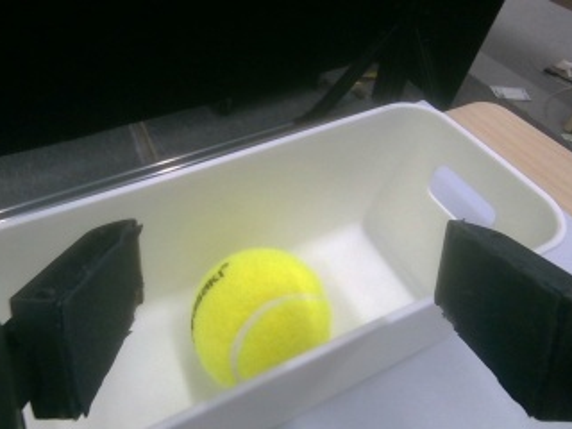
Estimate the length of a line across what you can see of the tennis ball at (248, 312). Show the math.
Real size ~ 6.1 cm
Endpoints: (193, 339), (317, 279)
Apparent size = sqrt((317 - 193)**2 + (339 - 279)**2) = 138 px
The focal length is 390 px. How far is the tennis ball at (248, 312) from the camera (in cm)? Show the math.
Depth = focal length * real size / apparent size = 390 * 6.1 / 138 = 17.2 cm
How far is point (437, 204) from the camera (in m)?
0.211
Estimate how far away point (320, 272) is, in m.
0.243
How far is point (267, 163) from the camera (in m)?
0.184
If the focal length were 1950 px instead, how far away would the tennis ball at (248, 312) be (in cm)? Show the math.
Depth = focal length * real size / apparent size = 1950 * 6.1 / 138 = 86.2 cm
